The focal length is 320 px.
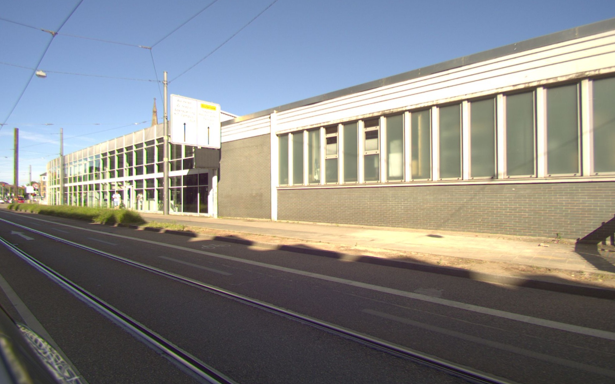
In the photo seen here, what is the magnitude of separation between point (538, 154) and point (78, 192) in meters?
47.0

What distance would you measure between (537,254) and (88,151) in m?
43.3

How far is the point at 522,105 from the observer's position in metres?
10.0

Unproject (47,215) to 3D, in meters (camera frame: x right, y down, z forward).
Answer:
(-23.44, 2.03, 28.83)

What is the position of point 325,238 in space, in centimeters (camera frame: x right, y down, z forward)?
(59, 152, 1078)

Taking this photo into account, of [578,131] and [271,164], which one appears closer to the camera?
[578,131]

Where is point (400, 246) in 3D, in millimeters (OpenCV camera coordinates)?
(2577, 1469, 9060)

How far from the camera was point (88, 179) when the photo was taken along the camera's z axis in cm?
3746

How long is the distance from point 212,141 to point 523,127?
604 inches

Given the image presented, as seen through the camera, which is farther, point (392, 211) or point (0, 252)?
point (392, 211)

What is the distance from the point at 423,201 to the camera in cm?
1192

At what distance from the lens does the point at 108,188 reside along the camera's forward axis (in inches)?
1307

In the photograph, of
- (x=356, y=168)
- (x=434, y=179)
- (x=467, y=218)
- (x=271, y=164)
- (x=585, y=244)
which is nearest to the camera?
(x=585, y=244)

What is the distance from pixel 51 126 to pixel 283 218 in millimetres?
15687

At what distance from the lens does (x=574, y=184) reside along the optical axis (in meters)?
9.13

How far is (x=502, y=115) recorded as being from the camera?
1028cm

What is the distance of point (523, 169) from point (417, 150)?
341cm

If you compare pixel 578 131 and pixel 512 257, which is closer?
pixel 512 257

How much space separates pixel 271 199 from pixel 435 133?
891 centimetres

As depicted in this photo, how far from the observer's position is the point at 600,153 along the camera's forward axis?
29.1ft

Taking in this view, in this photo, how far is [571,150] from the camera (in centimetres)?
927

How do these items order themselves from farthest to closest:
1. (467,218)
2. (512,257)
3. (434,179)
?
(434,179) > (467,218) > (512,257)

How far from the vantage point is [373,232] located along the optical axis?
12.5 m
